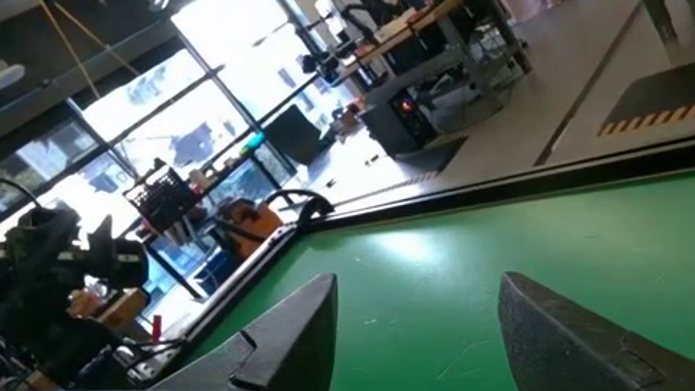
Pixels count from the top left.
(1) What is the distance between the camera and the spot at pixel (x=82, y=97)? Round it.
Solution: 328 centimeters
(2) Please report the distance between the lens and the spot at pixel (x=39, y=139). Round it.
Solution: 318 centimeters
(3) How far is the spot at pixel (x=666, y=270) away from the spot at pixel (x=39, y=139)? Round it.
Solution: 363 centimeters
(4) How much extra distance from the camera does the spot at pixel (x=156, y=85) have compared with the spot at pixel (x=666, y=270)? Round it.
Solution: 312 centimeters
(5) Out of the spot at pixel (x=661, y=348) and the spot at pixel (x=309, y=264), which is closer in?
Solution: the spot at pixel (x=661, y=348)
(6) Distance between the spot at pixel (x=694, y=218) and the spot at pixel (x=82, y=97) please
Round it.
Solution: 364 centimeters
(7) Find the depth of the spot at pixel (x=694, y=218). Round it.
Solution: 30 centimeters
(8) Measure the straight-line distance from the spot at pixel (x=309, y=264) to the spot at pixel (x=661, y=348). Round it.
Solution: 70 centimeters
